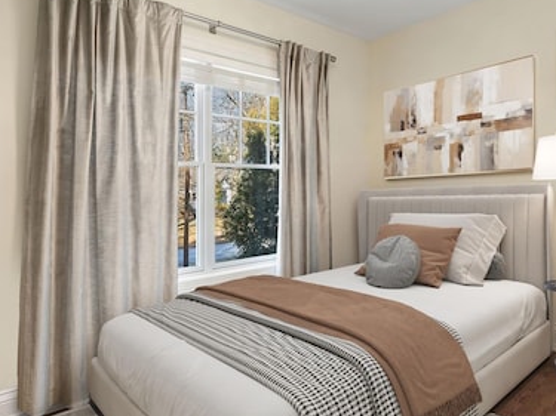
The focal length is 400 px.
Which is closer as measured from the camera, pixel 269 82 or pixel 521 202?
pixel 521 202

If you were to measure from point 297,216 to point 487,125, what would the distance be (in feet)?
5.65

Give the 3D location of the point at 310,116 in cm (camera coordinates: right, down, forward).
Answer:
(30, -81, 344)

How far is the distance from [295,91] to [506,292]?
221cm

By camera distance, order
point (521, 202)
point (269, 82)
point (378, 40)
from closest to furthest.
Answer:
point (521, 202), point (269, 82), point (378, 40)

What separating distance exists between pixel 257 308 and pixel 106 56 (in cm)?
173

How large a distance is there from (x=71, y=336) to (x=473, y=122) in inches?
127

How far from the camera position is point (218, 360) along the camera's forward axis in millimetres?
1506

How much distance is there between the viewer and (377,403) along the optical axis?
1.35 meters

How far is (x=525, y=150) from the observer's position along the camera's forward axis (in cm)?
286

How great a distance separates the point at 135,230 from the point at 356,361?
169 cm

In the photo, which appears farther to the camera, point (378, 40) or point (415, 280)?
point (378, 40)

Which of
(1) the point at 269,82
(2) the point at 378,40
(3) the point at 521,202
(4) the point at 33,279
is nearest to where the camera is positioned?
(4) the point at 33,279

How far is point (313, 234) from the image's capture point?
3.45m

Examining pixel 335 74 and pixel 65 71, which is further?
pixel 335 74

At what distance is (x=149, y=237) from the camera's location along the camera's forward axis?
101 inches

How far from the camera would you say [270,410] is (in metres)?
1.18

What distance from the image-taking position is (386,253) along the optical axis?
102 inches

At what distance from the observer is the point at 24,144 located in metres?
2.29

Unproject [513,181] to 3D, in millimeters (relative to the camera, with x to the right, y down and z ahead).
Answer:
(1857, -211, 2967)

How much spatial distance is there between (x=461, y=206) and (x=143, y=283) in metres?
2.40

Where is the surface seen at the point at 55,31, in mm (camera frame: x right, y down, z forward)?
(-1207, -970, 2238)

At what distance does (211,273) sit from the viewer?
10.2ft
